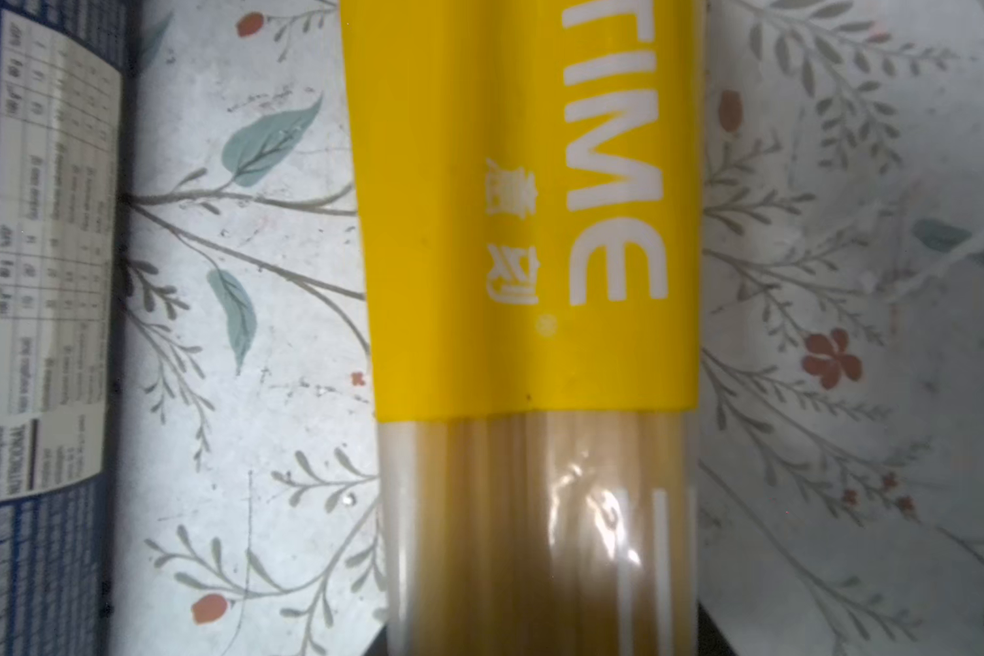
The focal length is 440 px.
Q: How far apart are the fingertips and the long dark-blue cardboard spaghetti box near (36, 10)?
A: Approx. 0.162 m
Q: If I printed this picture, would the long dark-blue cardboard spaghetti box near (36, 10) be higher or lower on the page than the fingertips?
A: Higher
